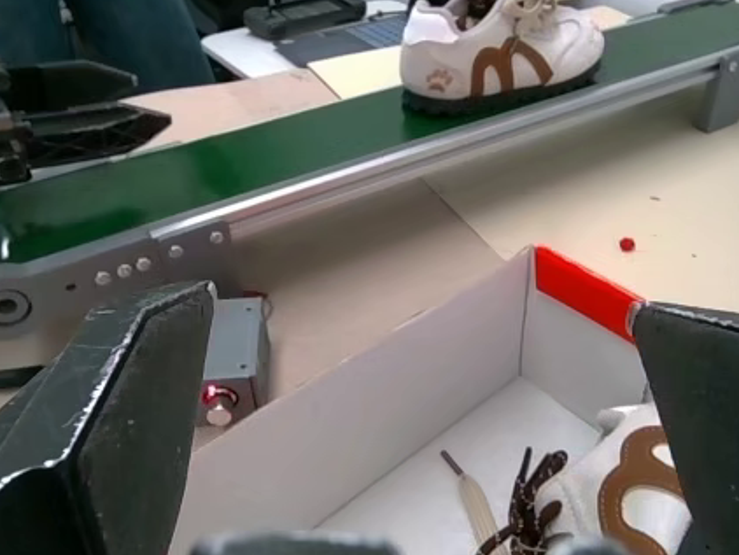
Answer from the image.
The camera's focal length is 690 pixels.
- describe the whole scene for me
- A green conveyor belt with metal side rails runs across a light tabletop, carrying a white sneaker with brown trim. In front of it is an open white box with a red corner, holding a similar white and brown shoe and some laces. Dark gripper fingers frame the view, another dark gripper is at the left, and a small grey box with a red-lit button sits by the belt.
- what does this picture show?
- A robot gripper's view of an open white box with a shoe in it, next to a green conveyor belt carrying another white and brown sneaker.
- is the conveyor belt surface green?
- Yes, it's green.
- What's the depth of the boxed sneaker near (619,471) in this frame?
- Maybe 9.6 in.
